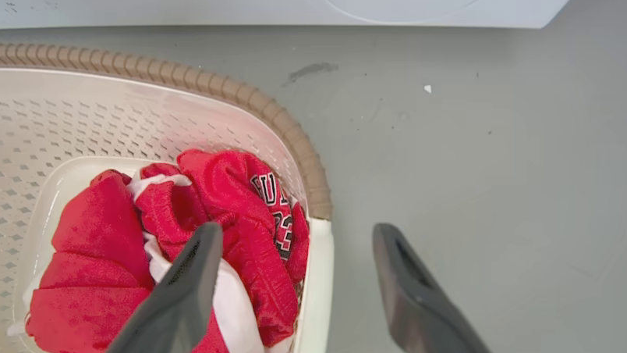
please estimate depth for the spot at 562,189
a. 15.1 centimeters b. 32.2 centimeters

b

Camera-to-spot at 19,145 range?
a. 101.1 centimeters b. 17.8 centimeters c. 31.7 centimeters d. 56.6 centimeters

c

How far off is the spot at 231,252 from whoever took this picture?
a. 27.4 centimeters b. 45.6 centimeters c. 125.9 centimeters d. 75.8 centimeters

a

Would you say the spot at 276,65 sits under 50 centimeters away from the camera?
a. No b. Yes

b

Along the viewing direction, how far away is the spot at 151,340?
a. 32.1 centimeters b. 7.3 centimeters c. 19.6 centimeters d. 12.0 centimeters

b

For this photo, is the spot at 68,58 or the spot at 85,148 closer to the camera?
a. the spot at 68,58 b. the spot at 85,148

a

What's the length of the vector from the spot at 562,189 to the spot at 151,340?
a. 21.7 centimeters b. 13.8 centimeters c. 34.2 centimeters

c

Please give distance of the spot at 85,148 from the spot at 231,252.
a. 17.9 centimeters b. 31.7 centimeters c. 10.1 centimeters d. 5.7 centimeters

a

